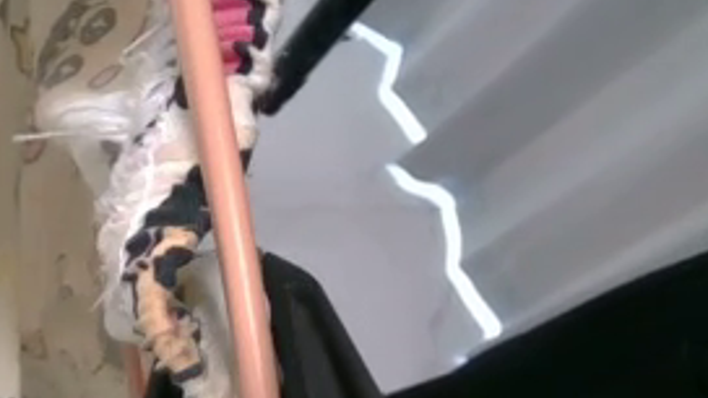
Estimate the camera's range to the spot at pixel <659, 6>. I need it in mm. 1329 millimeters
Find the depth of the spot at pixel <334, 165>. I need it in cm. 164 centimeters
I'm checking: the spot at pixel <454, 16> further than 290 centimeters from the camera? no
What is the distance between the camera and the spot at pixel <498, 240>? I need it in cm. 162 centimeters
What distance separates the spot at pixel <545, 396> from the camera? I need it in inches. 24 inches
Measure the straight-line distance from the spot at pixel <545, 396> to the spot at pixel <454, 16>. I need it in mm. 1183 millimeters
